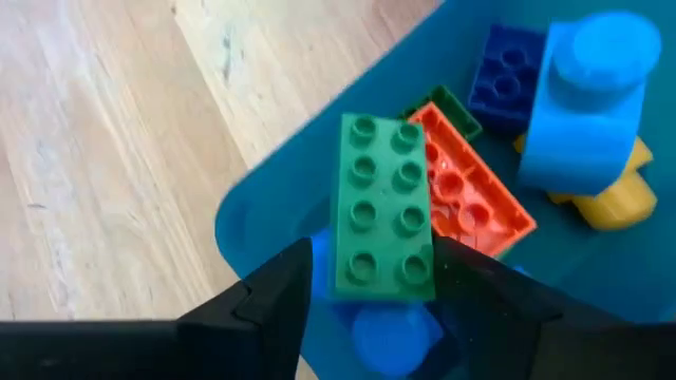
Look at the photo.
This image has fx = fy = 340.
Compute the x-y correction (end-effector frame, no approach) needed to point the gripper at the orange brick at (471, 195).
right: 1.6 inches, up: 0.3 inches
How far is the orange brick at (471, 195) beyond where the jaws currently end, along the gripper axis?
1.2 inches
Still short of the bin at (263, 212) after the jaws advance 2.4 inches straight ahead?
no
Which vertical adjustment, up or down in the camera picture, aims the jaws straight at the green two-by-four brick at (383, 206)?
up
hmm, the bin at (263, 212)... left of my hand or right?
left
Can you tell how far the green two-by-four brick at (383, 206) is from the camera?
4.4 inches
